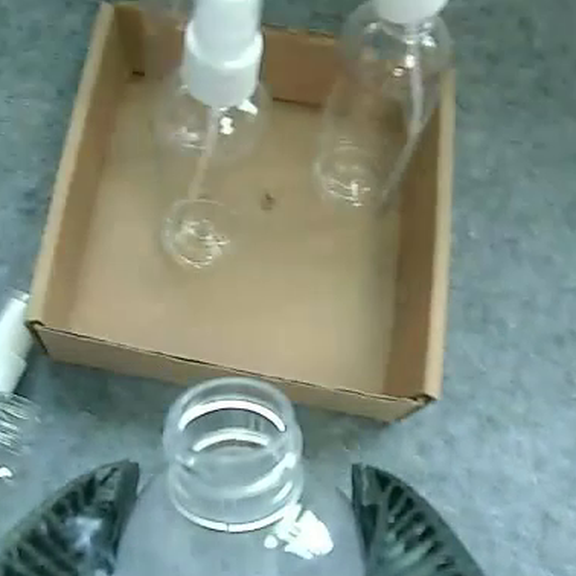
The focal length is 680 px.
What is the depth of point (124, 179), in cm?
31.6
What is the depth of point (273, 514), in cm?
10.8
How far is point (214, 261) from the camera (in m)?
0.307
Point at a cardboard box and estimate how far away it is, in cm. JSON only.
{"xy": [325, 305], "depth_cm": 30.4}
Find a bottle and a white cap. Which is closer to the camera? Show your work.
Bottle: pixel (396, 46), depth ≈ 23.6 cm
White cap: pixel (223, 40), depth ≈ 19.0 cm
Compare the depths: 19.0 < 23.6
Answer: white cap
